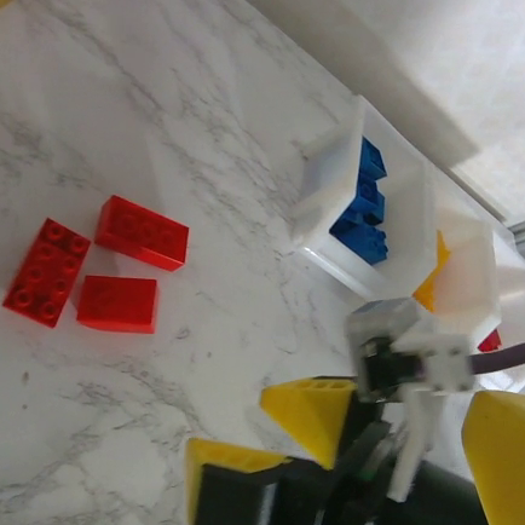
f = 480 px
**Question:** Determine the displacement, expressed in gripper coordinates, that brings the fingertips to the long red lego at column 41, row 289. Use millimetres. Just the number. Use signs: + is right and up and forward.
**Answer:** (-109, -77, 163)

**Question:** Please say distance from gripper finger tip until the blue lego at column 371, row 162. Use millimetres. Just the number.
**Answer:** 424

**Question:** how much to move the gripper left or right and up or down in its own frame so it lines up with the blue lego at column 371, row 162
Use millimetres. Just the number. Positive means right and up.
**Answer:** (142, -71)

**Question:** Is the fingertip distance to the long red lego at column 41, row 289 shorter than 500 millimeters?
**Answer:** yes

